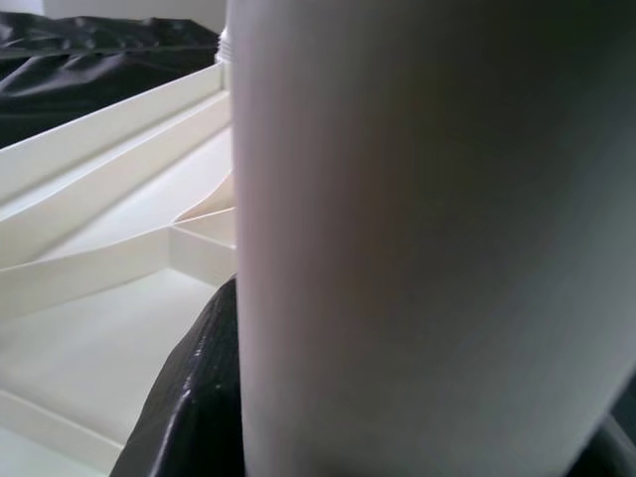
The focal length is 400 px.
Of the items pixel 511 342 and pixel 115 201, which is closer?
pixel 511 342

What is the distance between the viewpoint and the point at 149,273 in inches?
10.60

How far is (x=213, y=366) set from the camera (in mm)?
64

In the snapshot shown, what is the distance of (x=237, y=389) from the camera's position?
2.48 inches

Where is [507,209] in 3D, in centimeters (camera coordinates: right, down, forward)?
(2.4, -0.3, 5.0)

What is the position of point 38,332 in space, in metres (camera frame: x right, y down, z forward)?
(-0.153, 0.054, 0.219)

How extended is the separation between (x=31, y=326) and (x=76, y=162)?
0.16 meters

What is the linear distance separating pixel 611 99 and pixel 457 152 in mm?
18

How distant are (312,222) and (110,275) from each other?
0.798ft

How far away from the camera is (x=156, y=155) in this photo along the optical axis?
38.2 centimetres

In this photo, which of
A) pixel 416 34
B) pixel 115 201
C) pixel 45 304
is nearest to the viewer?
pixel 416 34

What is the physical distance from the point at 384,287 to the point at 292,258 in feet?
0.05

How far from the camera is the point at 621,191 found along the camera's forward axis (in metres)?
0.05

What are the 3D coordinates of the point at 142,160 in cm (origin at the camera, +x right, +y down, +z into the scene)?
(-16.0, -6.7, 36.7)

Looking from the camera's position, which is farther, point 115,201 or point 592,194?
point 115,201

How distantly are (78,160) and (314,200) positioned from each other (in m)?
0.35

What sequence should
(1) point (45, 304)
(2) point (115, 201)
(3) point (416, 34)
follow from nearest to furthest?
(3) point (416, 34), (1) point (45, 304), (2) point (115, 201)

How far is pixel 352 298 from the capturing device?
57 mm

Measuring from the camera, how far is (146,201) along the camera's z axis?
0.34 metres

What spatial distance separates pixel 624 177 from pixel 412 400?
1.61 inches

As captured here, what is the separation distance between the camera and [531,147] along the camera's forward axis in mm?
47

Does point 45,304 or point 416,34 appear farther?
point 45,304

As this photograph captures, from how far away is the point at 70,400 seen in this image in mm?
192
